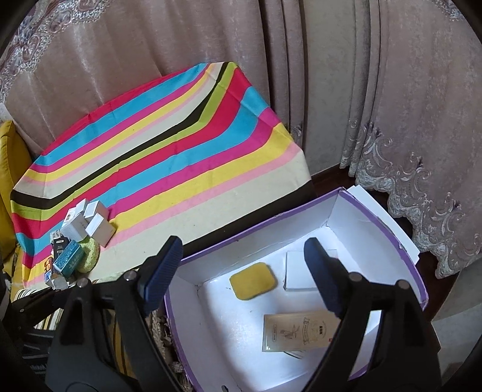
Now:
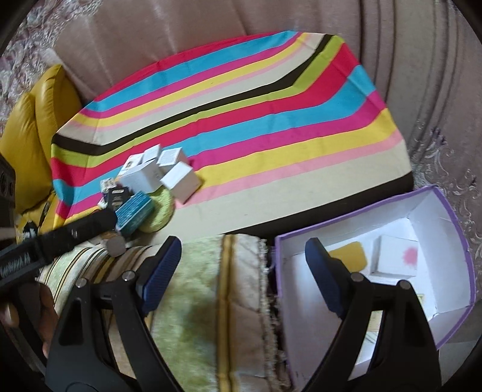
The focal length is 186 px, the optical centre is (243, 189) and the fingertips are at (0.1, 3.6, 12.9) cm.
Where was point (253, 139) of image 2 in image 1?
[155, 183]
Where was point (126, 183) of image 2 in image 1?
[65, 234]
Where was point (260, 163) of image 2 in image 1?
[157, 205]
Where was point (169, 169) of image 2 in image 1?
[90, 220]
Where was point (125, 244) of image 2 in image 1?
[67, 282]
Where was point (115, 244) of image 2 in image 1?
[60, 282]
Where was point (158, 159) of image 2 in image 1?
[84, 211]
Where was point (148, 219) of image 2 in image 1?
[81, 262]
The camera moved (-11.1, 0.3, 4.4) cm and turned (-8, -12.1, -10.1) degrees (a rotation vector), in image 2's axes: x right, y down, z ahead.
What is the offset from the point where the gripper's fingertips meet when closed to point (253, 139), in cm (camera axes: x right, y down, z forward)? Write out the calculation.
In image 1: (155, 183)
Lens distortion: too large to triangulate
Depth: about 32.6 cm
Right of the camera = (x - centre x) * depth / focal length = (253 - 243) * 32.6 / 186 = 1.8 cm
Down from the camera = (y - centre y) * depth / focal length = (139 - 189) * 32.6 / 186 = -8.8 cm
Offset = (right, down, depth) - fingertips = (1.8, -8.8, 32.6) - (0.1, 3.6, 12.9) = (1.7, -12.4, 19.7) cm
Would closing now pinch that exact spot? no
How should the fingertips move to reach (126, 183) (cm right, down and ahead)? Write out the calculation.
In image 1: (65, 234)
Lens distortion: too large to triangulate
Depth: about 27.2 cm
Right of the camera: about -19.8 cm
Down from the camera: about -1.0 cm
Offset = (right, down, depth) - fingertips = (-19.8, -1.0, 27.2) - (0.1, 3.6, 12.9) = (-19.9, -4.6, 14.3) cm
Would closing now pinch that exact spot? no
